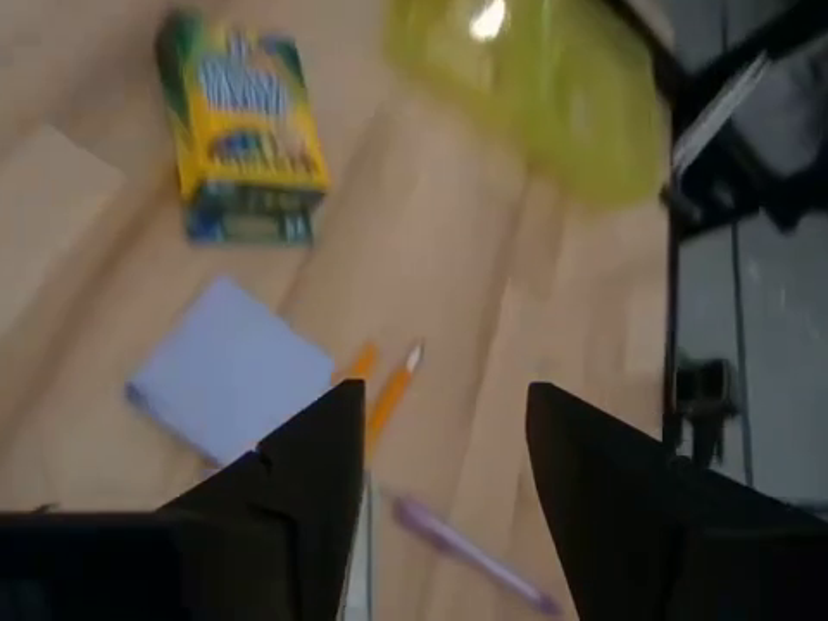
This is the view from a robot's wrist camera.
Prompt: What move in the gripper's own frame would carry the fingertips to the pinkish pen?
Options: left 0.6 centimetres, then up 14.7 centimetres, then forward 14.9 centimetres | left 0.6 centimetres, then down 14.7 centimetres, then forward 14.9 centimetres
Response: left 0.6 centimetres, then down 14.7 centimetres, then forward 14.9 centimetres

